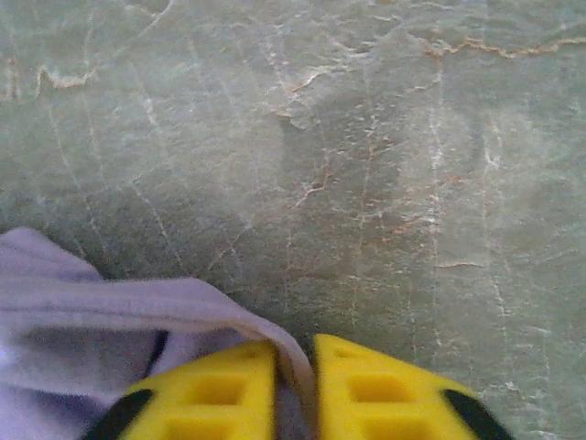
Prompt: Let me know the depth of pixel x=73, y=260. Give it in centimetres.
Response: 9.3 cm

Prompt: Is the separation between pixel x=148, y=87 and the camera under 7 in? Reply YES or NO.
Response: YES

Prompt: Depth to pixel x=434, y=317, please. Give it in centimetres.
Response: 9.0 cm

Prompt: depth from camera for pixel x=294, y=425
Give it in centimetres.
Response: 8.5 cm

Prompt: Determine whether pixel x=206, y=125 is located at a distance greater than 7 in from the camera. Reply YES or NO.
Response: NO

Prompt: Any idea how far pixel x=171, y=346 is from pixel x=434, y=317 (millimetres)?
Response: 66 mm

